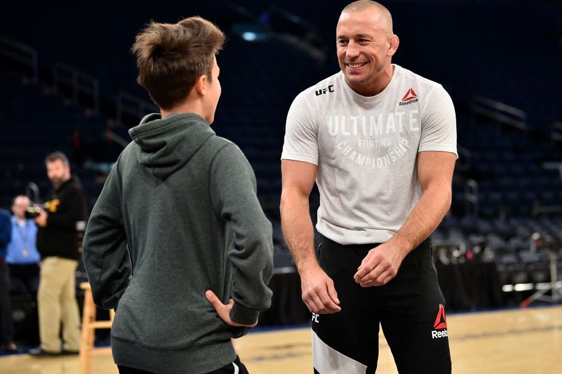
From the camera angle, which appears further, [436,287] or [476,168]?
[476,168]

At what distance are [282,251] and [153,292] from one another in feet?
22.6

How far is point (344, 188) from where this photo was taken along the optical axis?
225 centimetres

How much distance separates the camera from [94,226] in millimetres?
1849

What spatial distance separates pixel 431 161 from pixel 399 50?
1594cm

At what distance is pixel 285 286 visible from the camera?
7939mm

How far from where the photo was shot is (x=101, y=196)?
1.84m

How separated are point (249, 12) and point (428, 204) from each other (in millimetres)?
17168

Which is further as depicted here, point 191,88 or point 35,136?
point 35,136

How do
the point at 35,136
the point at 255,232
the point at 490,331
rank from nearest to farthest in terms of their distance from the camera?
the point at 255,232 < the point at 490,331 < the point at 35,136

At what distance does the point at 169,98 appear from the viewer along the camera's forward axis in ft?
5.77

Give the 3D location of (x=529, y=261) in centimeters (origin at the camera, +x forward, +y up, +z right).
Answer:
(1014, -107, 356)

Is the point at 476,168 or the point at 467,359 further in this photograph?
the point at 476,168

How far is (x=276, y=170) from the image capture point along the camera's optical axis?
12601 mm

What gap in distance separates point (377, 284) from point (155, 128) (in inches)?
30.6

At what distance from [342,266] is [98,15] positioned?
14976mm

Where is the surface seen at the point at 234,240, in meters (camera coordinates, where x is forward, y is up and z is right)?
(1.65, -0.12, -0.11)

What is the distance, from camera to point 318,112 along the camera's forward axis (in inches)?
90.9

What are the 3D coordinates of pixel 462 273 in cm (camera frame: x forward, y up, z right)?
(914, -112, 234)

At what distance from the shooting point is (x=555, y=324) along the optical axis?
775 centimetres

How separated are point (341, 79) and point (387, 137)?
27 cm

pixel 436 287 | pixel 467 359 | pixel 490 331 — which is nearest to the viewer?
pixel 436 287

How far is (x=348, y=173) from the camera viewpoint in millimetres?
2240
